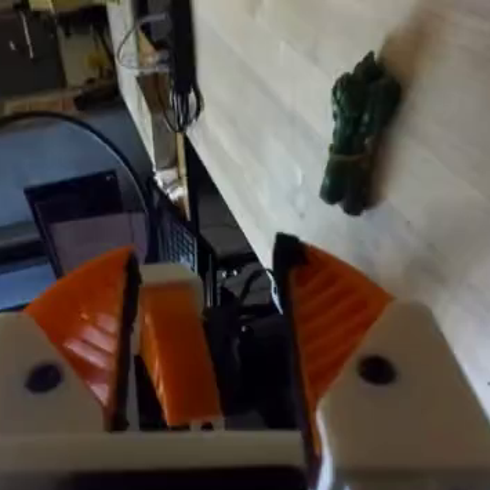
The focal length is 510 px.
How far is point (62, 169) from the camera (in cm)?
333.8
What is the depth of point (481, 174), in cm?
25.1
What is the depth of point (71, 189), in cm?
196.8
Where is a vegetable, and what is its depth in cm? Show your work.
Pixel: (356, 131)
Opposite edges: (335, 203), (376, 58)
Size in the image = √((376 - 335)² + (203 - 58)²) = 151 px
True size ≈ 9.5 cm
Depth = focal length · true size / size in the image = 510 · 9.5 / 151 = 32.1 cm
